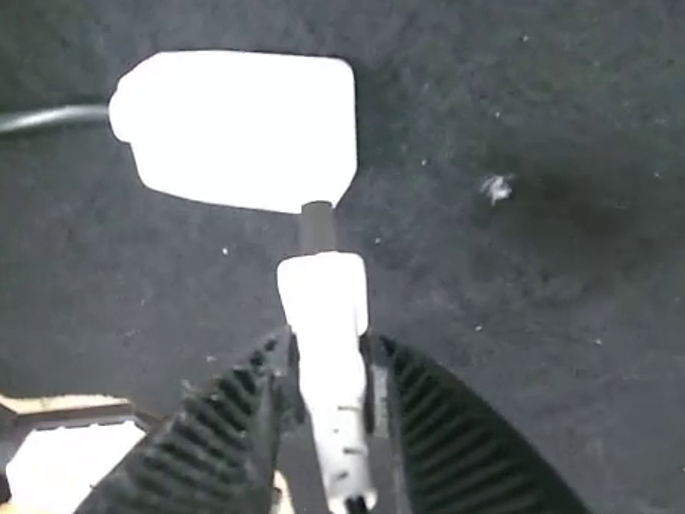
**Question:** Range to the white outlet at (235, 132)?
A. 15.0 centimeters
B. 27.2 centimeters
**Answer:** A

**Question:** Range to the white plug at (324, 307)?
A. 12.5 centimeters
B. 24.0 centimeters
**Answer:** A

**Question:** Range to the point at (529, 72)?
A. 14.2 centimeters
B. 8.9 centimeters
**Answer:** A

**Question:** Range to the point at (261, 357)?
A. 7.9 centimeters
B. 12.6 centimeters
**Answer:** B

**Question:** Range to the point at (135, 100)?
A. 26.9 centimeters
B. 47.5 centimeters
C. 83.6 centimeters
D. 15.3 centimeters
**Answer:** D

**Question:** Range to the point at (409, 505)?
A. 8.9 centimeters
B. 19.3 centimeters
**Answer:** A

